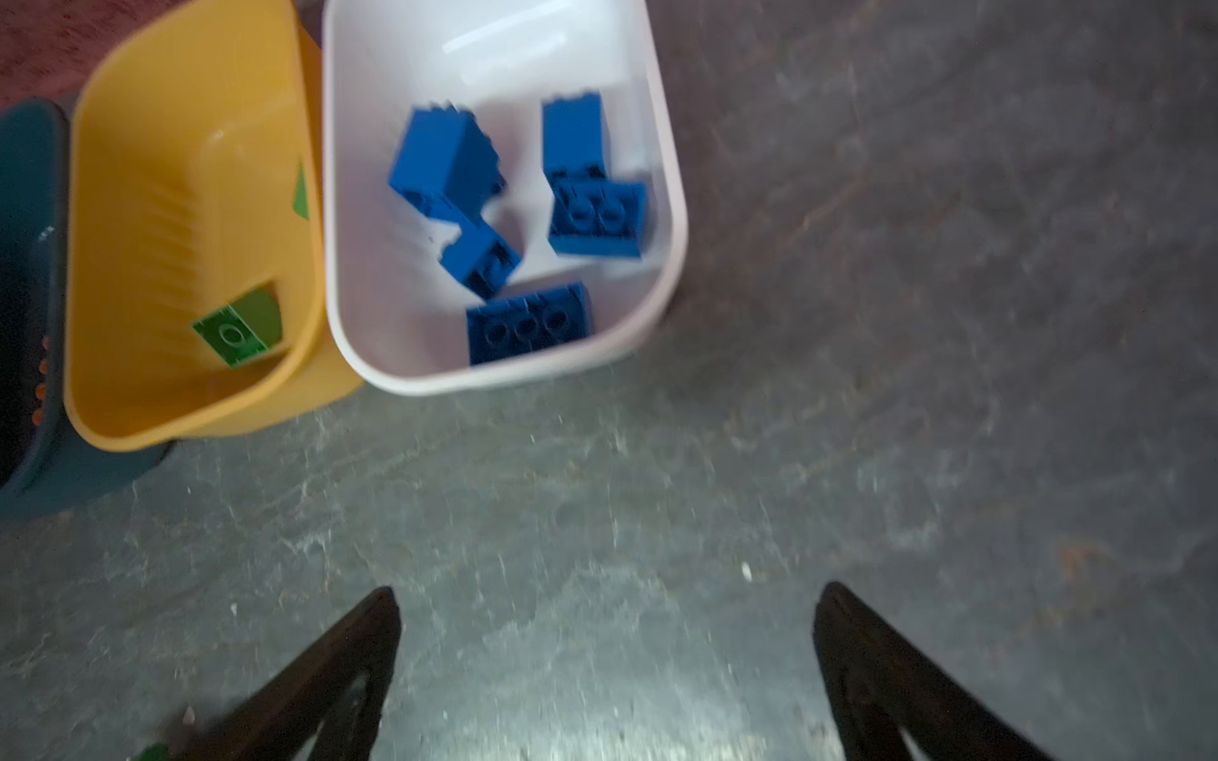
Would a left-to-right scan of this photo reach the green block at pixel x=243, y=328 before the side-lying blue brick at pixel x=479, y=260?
yes
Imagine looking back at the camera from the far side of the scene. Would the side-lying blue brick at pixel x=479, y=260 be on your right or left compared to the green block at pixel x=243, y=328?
left
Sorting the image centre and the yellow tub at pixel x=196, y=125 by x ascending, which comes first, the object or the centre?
the object
